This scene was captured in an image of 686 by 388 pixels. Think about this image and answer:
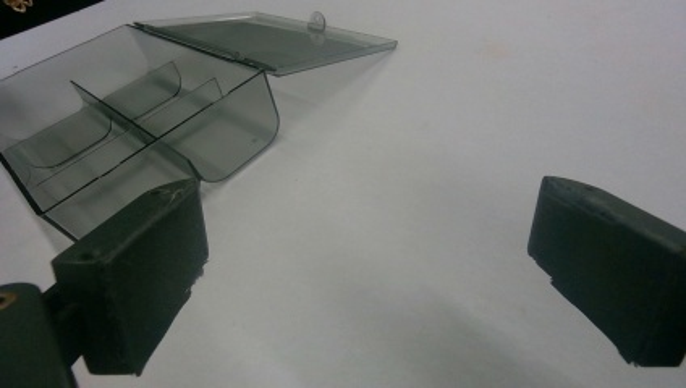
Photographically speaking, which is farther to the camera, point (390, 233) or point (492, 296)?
point (390, 233)

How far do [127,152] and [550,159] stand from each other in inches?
10.07

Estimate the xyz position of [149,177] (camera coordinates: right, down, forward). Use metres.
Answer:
(-0.115, -0.010, 0.209)

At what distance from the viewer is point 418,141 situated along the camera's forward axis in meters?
0.199

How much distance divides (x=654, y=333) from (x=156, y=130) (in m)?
0.272

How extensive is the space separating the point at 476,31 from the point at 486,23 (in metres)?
0.016

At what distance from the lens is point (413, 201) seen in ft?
0.559

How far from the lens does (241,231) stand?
0.570 ft

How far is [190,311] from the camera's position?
0.148 metres

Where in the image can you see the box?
(122, 113)

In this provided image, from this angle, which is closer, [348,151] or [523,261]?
[523,261]

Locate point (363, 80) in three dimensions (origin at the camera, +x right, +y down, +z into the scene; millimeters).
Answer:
(15, -82, 253)

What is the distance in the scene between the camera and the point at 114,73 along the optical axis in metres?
0.290

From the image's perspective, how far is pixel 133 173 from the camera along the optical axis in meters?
0.214

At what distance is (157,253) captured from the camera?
0.070 metres

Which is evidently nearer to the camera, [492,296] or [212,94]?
[492,296]

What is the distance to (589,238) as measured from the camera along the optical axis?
0.073 metres

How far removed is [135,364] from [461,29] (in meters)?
0.302
